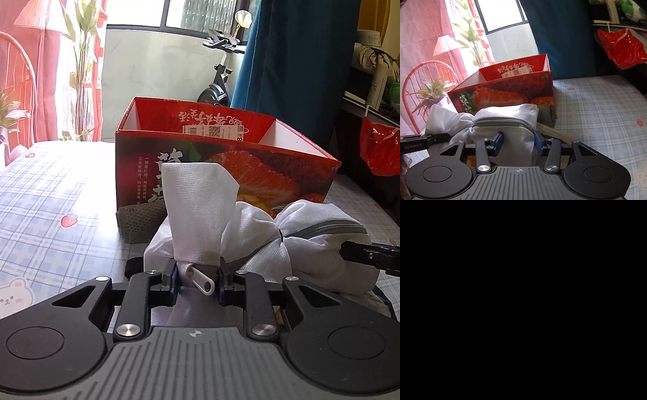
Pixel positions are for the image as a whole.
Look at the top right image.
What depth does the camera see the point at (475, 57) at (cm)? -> 83.3 centimetres
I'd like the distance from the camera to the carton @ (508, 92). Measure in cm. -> 26.4 centimetres
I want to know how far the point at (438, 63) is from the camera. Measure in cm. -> 53.8 centimetres
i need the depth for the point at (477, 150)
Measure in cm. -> 7.6 centimetres
